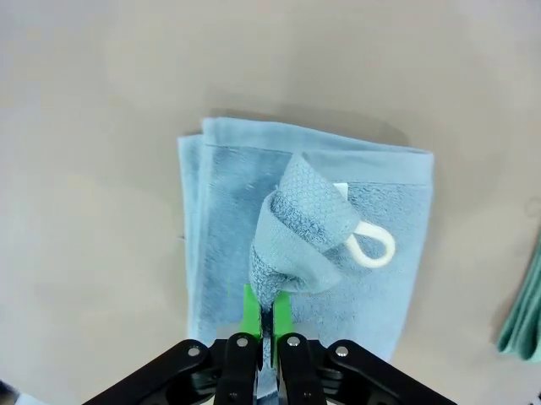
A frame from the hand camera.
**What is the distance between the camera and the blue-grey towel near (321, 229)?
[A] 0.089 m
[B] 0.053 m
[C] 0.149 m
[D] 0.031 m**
C

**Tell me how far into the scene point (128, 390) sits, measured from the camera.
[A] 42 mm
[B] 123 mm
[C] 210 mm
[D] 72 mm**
D

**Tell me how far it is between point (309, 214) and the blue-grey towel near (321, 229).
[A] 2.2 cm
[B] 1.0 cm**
B

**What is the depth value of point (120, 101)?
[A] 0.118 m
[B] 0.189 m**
B

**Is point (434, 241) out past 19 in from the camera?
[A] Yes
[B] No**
B

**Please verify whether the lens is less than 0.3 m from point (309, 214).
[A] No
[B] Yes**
B

